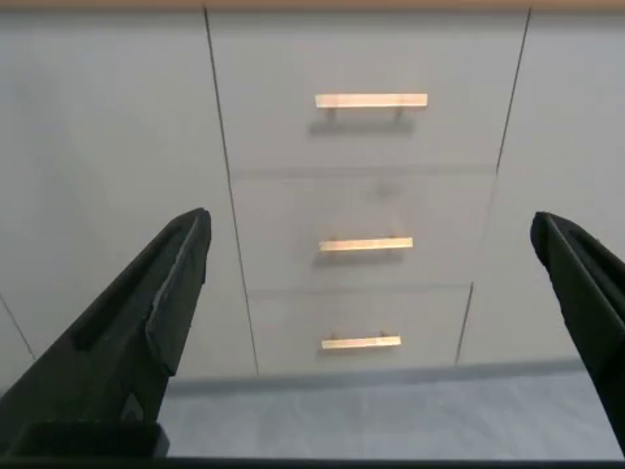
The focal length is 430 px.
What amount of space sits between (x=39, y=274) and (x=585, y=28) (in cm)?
87.7

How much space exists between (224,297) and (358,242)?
9.86 inches

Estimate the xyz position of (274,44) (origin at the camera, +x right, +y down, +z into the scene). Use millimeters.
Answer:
(-47, -236, 533)

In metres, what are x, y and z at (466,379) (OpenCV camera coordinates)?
(0.331, 0.312, 0.889)

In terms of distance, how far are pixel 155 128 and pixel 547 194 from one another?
0.596m

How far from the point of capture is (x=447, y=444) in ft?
2.534

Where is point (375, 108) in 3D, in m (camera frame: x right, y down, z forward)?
(0.087, -0.173, 0.581)

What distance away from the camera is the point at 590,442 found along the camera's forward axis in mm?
763

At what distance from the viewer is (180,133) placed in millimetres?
580

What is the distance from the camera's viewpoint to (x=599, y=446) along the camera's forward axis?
2.483 ft

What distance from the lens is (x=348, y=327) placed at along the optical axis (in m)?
0.801

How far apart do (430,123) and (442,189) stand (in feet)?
0.362

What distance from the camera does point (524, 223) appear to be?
688mm

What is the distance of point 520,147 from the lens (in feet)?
2.021

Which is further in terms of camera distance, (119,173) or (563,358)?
(563,358)

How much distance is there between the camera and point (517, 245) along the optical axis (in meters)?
0.712

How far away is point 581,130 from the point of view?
1.977 ft

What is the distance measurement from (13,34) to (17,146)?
0.474ft

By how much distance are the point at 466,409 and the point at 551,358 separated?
22.9 centimetres

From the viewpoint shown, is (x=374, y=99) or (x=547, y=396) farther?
(x=547, y=396)
